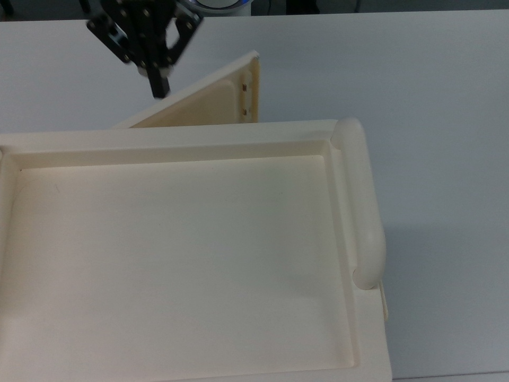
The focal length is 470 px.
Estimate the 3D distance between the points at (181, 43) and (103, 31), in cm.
8.8
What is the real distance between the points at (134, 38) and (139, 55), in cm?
2.3
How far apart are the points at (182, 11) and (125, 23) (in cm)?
6.0
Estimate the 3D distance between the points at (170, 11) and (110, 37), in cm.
8.0
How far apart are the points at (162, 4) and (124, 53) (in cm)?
7.7
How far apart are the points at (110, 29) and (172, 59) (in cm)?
7.5
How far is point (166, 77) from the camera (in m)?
0.540
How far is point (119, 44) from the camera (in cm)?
51.9
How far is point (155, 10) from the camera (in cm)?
48.4
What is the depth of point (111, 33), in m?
0.518
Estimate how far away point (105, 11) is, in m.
0.497
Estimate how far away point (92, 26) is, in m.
0.508
